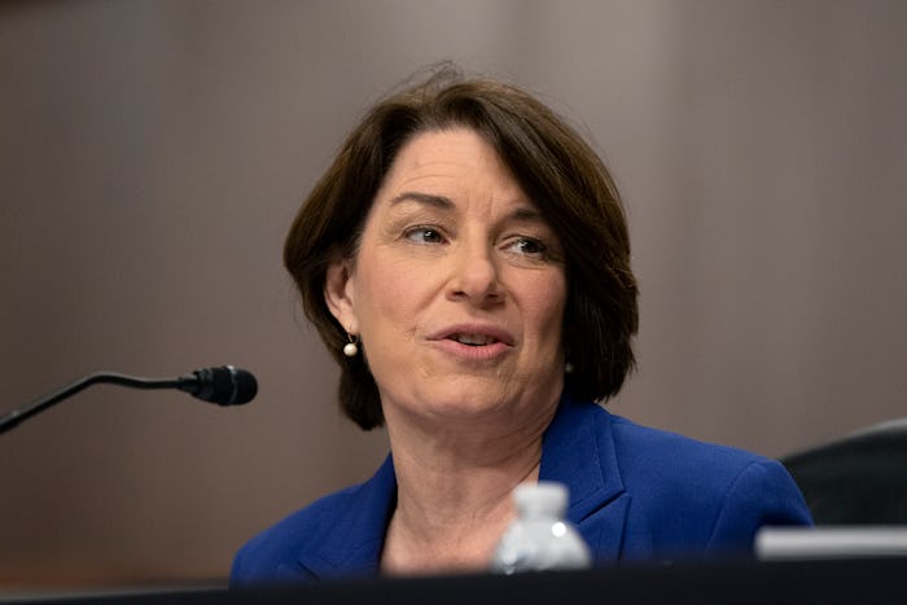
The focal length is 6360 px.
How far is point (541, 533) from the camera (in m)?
3.25
